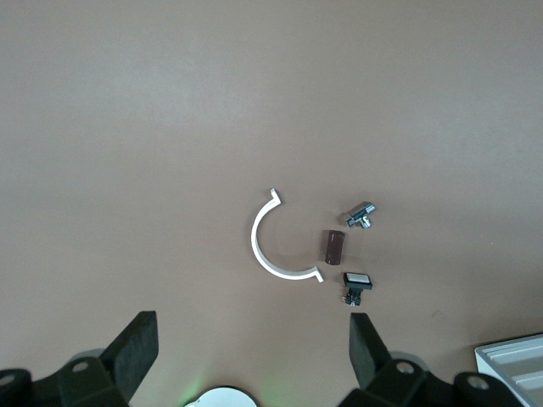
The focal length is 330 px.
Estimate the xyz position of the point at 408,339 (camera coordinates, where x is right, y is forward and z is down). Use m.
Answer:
(0.276, 0.671, 0.272)

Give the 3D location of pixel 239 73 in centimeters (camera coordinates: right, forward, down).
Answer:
(-6.1, 57.7, -23.6)

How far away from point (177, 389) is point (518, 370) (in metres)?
0.690

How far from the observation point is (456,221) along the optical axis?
2.030 feet

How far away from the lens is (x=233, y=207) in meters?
0.627

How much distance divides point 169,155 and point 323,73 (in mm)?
316

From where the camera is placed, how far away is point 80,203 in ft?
2.081

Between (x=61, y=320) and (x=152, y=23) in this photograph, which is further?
(x=61, y=320)

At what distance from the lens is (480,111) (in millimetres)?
577

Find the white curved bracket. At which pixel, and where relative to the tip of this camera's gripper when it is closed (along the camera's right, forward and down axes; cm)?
[255,246], offset (-2.4, 45.3, 1.1)

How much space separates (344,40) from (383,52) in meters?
0.069

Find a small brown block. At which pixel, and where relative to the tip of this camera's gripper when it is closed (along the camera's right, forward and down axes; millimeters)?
(333, 246), offset (120, 450, 11)

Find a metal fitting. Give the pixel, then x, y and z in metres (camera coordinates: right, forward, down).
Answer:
[363, 215], at (0.164, 0.603, 0.016)

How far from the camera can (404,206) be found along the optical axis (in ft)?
2.021

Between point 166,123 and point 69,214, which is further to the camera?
point 69,214

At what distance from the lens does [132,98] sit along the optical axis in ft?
1.941

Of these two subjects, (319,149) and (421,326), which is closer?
(319,149)

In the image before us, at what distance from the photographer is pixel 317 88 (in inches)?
22.76

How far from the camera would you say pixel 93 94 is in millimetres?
592

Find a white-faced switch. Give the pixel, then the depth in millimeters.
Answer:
(356, 284), 618 millimeters

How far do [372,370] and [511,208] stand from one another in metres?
0.643
